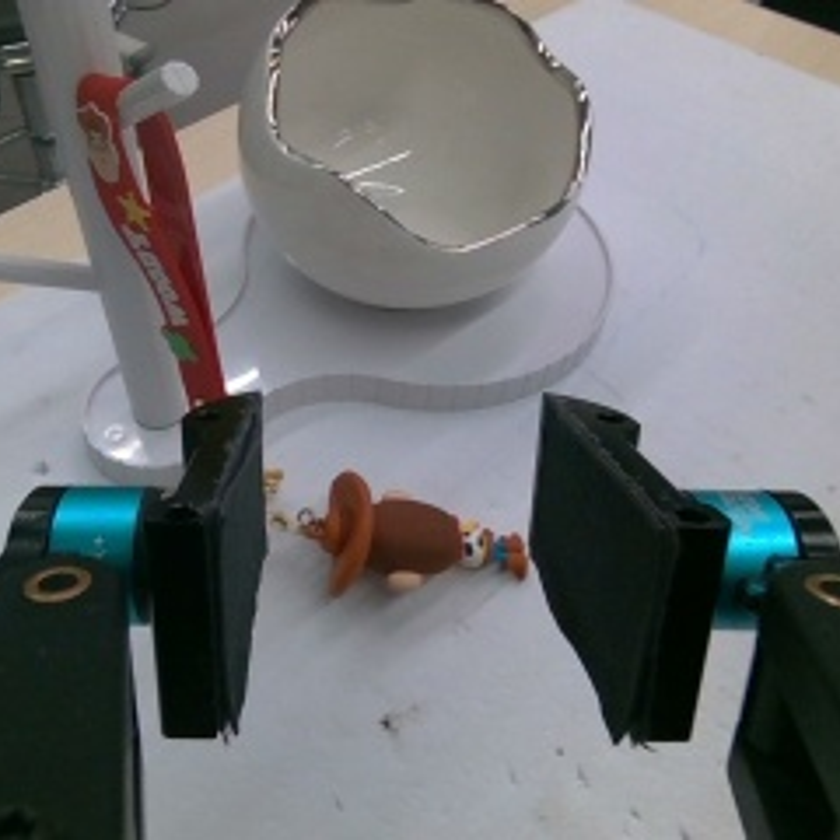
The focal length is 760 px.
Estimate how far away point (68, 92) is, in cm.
17.8
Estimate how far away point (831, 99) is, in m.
0.461
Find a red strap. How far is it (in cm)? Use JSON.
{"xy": [152, 218], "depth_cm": 18.3}
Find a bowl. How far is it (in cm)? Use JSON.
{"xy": [414, 117], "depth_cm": 33.9}
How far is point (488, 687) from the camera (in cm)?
23.8
